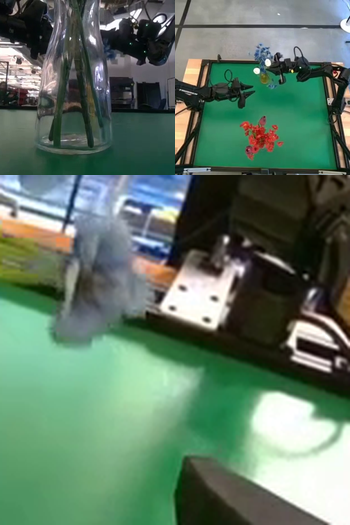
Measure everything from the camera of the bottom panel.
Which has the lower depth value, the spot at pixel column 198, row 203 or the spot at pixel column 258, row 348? the spot at pixel column 258, row 348
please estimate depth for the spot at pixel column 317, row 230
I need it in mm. 573 mm
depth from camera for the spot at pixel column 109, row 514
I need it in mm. 417 mm
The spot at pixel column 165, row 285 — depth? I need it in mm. 721 mm
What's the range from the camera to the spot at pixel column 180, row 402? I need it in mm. 559 mm
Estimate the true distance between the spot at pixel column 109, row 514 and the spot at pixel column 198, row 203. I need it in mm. 618 mm
